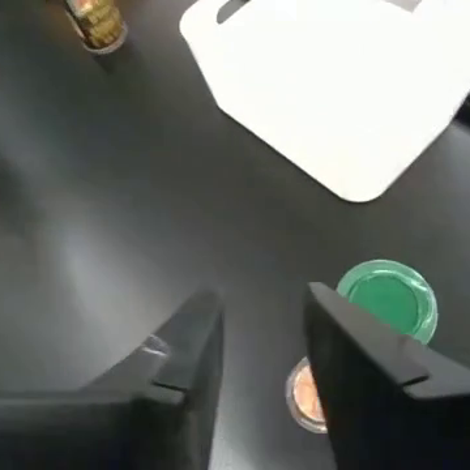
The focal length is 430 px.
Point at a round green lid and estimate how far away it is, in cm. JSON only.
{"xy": [383, 286], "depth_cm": 19.0}
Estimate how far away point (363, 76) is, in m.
0.361
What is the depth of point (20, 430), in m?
0.034
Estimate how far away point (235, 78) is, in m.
0.304
